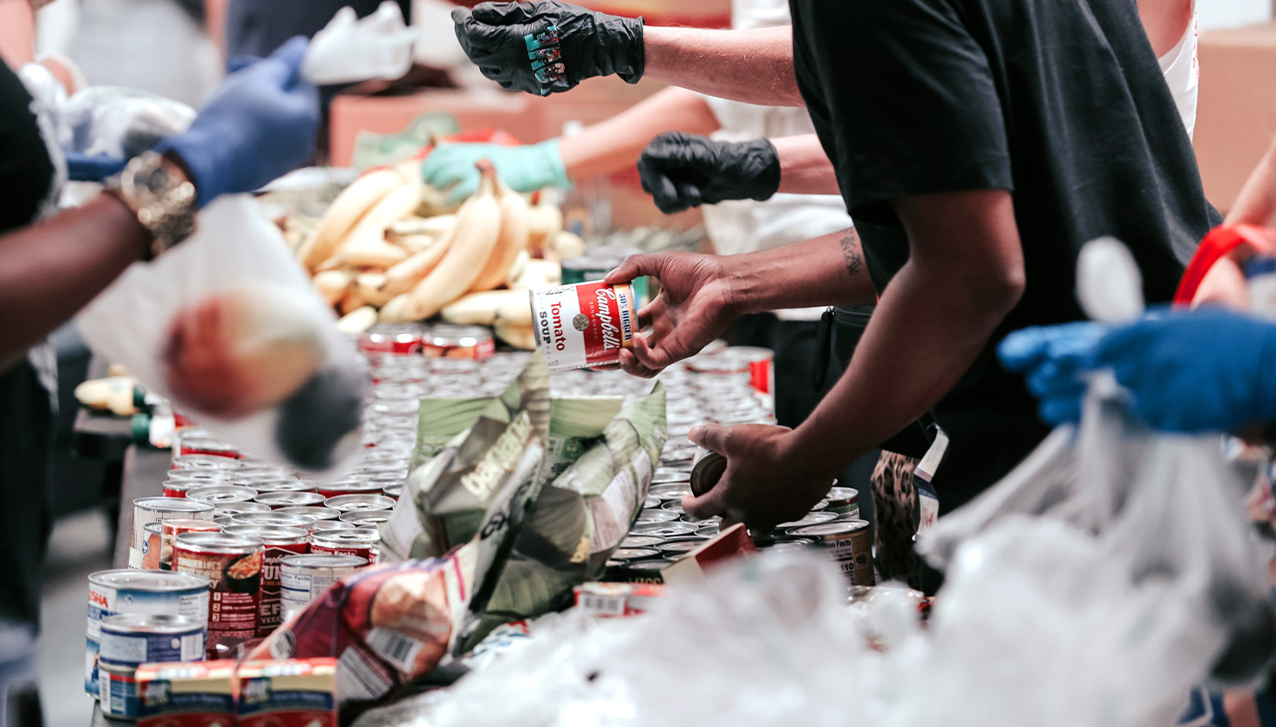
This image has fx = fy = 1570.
the blue latex glove at column 252, row 126 real width: 10 centimetres
